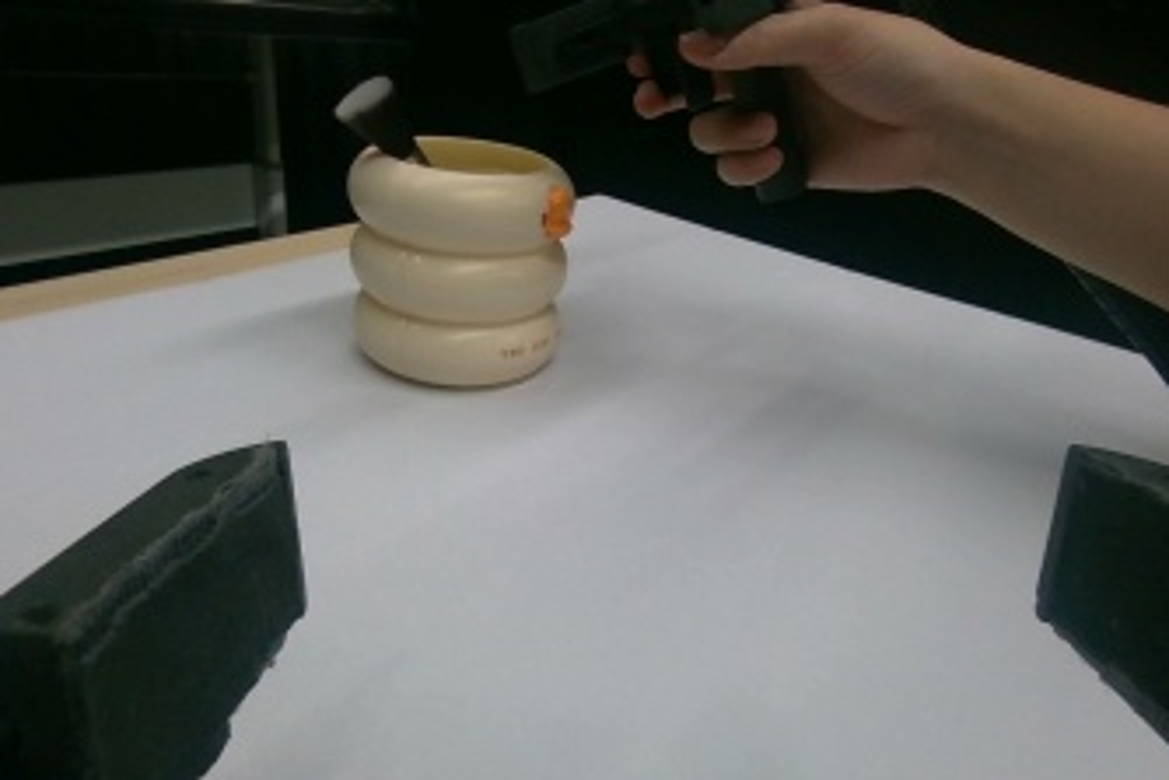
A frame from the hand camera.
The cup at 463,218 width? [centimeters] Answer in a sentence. The physical width of the cup at 463,218 comes out to 9.7 centimeters.
